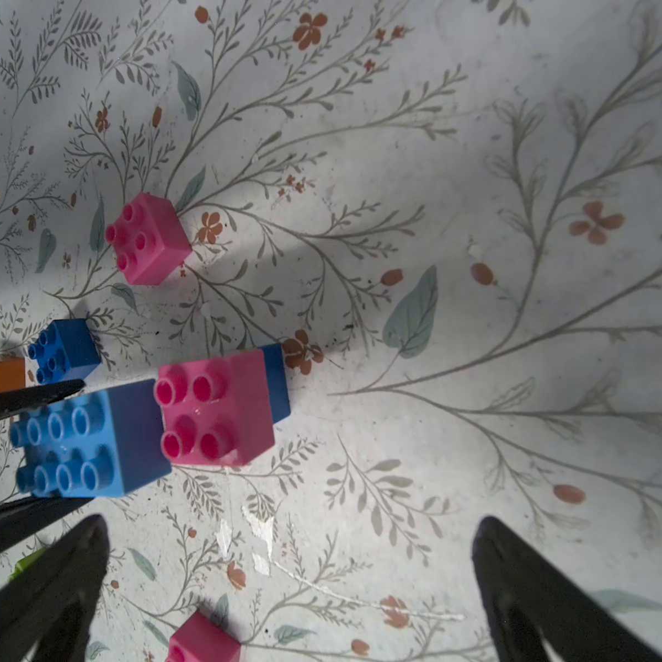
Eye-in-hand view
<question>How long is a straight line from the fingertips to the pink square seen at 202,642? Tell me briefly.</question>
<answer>About 14.6 centimetres straight-line.</answer>
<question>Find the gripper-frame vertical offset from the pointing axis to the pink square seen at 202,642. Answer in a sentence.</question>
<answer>Go 13.2 centimetres down.</answer>
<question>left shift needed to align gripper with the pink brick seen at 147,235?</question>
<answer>Yes.</answer>
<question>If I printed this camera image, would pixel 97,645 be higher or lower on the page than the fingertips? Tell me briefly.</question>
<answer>Pixel 97,645 is lower in the camera image.</answer>
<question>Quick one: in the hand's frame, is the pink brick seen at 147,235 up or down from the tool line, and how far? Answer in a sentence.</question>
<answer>It's 4.4 centimetres up in the gripper's frame.</answer>
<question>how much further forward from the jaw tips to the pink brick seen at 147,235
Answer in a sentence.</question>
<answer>I'd say 11.1 centimetres.</answer>
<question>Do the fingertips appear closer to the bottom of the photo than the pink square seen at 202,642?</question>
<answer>No.</answer>
